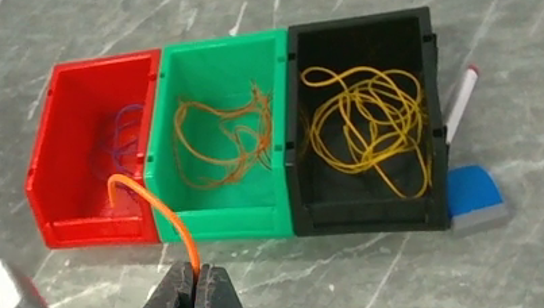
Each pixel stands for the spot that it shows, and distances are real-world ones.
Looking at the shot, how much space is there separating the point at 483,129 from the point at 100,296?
380 millimetres

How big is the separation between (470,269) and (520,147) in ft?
0.385

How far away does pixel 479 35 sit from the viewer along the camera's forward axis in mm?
580

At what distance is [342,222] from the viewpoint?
0.483 meters

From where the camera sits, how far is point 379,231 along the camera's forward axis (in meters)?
0.482

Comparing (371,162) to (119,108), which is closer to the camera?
(371,162)

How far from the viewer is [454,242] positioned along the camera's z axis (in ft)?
1.594

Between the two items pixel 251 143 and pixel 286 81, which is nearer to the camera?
pixel 286 81

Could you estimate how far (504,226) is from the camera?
1.584ft

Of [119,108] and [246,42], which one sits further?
[119,108]

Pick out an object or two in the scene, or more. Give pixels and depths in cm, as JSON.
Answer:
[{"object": "marker", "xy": [460, 108], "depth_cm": 54.0}, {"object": "blue eraser", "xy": [478, 192], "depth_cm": 48.1}]

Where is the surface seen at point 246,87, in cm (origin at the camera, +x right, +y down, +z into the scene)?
(-2.6, -6.4, 58.0)

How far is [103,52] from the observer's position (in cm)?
69.5

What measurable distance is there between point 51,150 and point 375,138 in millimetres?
307

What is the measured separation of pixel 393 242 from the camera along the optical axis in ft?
1.632

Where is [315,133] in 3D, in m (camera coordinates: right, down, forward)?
(0.038, -0.018, 0.544)

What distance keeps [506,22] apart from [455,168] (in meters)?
0.162

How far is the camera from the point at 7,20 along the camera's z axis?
0.770 m
